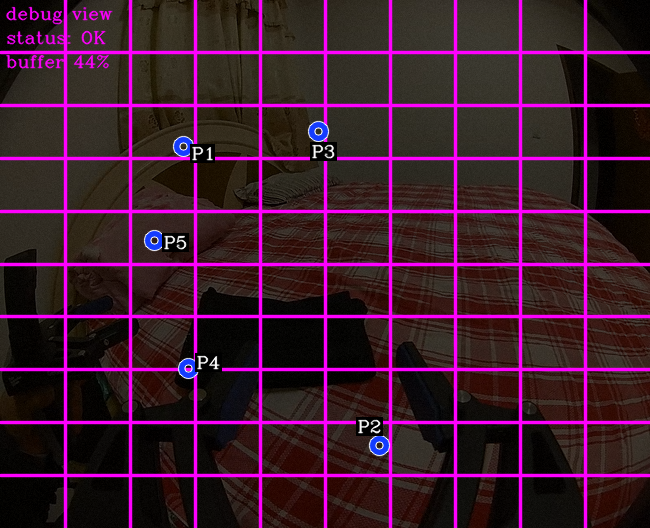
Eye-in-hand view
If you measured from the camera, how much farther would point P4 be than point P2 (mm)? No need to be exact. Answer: 89 millimetres
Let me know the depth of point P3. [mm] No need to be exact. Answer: 1941 millimetres
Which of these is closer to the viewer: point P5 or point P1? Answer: point P5
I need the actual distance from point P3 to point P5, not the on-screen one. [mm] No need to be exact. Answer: 1878 millimetres
